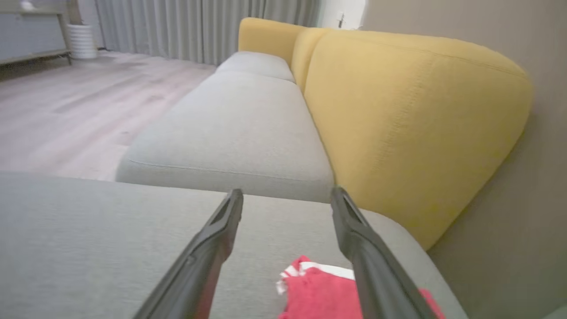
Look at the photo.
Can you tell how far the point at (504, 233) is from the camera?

About 45 cm

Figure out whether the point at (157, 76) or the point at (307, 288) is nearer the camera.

The point at (307, 288)

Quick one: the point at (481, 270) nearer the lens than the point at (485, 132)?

No

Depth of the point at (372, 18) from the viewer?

About 124 cm

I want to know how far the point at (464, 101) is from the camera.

About 38 cm

